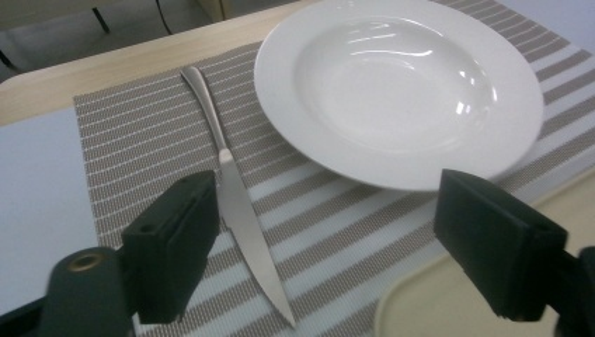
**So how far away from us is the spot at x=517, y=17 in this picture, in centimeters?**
~32.4 cm

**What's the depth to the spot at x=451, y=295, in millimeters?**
~172 mm

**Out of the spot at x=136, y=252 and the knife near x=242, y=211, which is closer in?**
the spot at x=136, y=252

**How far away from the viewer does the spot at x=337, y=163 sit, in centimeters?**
~18.6 cm

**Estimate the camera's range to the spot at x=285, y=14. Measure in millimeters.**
~355 mm

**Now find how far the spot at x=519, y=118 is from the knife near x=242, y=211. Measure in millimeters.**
~200 mm

